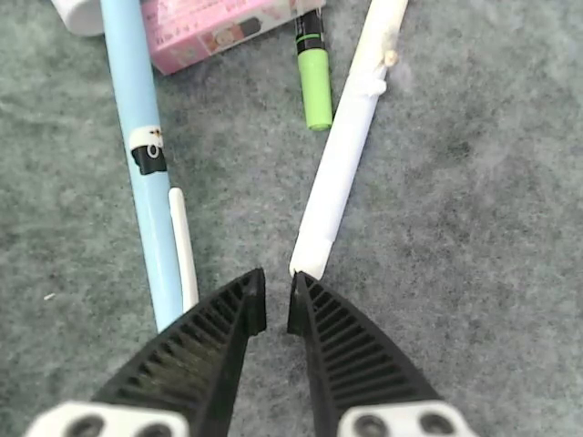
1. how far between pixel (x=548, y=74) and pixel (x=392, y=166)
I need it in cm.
7.1
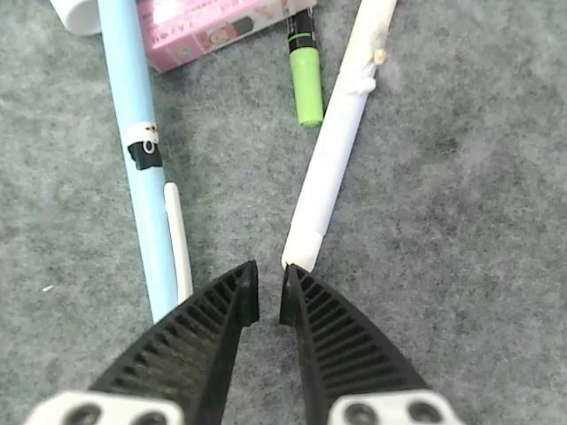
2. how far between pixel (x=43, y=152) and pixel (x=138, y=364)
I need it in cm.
8.6
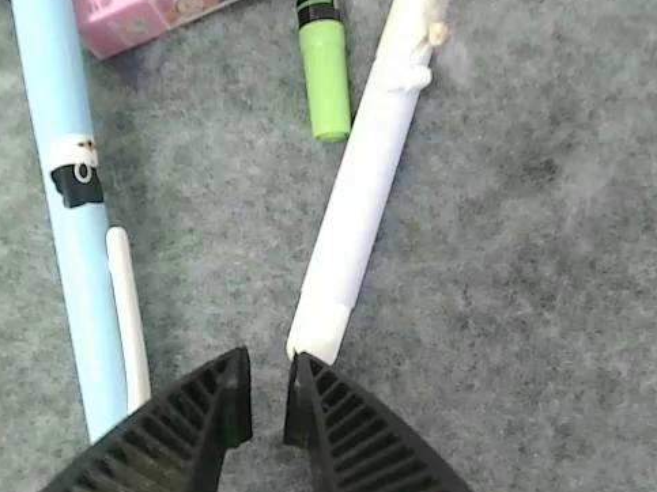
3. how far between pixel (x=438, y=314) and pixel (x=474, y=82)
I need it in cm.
5.7
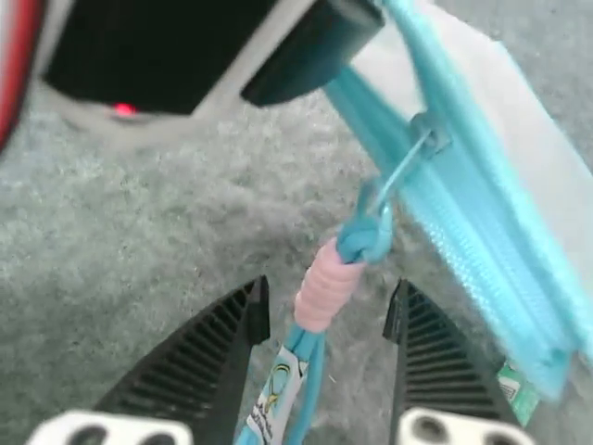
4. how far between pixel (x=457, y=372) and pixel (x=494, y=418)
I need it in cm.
1.3
